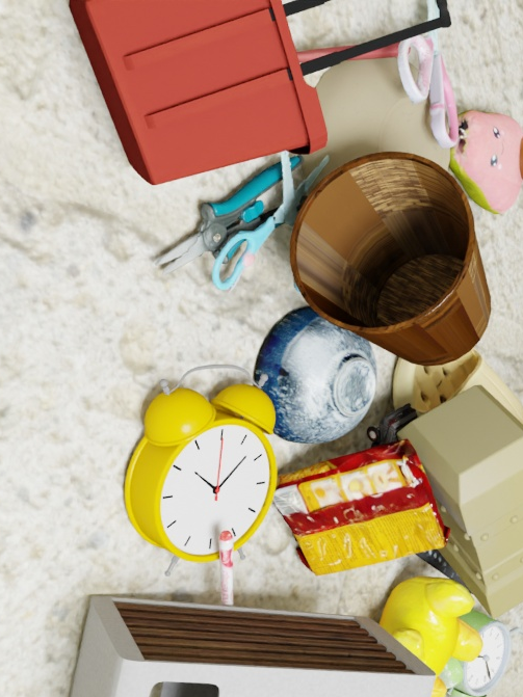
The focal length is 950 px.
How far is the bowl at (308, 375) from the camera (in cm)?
76.5
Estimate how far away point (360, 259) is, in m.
0.669
